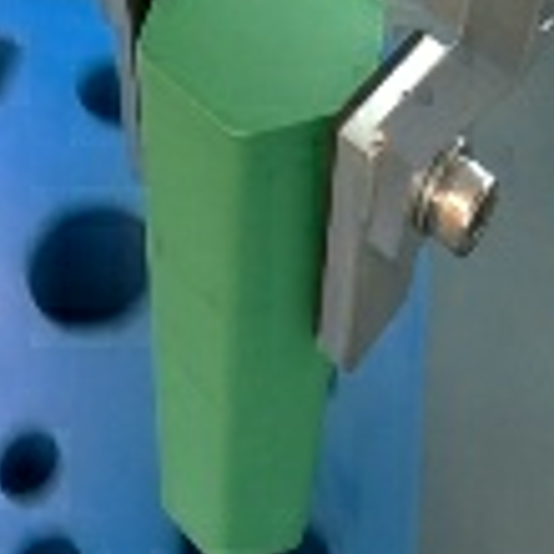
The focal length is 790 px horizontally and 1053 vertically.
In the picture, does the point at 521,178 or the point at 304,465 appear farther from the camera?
the point at 521,178

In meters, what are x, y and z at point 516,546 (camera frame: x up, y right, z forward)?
(-0.070, 0.082, 0.271)

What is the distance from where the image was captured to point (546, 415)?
0.985ft

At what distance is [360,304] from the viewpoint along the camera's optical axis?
0.127 metres

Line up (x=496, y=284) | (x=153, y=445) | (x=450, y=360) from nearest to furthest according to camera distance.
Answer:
(x=153, y=445) < (x=450, y=360) < (x=496, y=284)

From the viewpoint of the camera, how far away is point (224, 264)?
0.407 feet

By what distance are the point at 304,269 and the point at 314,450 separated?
0.043 meters

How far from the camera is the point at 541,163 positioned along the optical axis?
0.371 m

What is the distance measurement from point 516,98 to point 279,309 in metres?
0.294

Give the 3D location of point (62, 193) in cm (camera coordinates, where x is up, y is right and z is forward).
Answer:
(2.1, -7.4, 27.1)

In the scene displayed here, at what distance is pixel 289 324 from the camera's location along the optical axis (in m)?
0.135

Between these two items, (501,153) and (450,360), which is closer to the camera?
(450,360)

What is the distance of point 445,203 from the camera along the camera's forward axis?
4.36 inches

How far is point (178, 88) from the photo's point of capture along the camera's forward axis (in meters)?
0.115

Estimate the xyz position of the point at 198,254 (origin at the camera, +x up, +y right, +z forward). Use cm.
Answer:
(0.3, -1.3, 12.7)

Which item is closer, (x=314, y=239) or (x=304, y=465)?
(x=314, y=239)

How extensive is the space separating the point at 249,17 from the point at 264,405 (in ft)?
0.170

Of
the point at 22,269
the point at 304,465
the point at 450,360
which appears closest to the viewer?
the point at 304,465

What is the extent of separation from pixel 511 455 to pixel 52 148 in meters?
0.186

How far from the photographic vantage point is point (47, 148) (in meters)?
0.282

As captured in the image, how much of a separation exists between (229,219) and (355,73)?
0.024 m

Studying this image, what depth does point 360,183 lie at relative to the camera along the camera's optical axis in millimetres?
112
